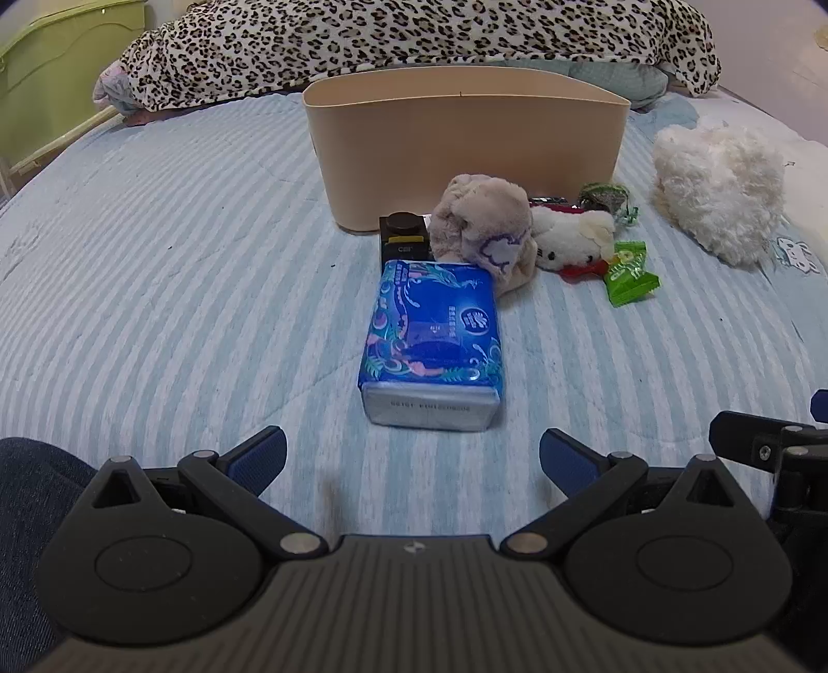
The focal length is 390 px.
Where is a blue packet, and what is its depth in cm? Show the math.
Pixel: (432, 361)
Edge pixels: (366, 340), (500, 349)
Apparent size = sqrt((500 - 366)^2 + (349 - 340)^2) = 134 px
True size ≈ 7.0 cm
Depth = focal length * true size / apparent size = 390 * 7.0 / 134 = 20.4 cm
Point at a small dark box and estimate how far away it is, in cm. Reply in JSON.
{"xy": [403, 234], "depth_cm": 25.2}
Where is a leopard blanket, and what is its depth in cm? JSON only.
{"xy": [225, 50], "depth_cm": 61.2}
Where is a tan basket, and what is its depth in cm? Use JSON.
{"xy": [392, 136], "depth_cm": 25.3}
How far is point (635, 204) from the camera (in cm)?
35.4
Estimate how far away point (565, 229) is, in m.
0.262
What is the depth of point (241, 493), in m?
0.074
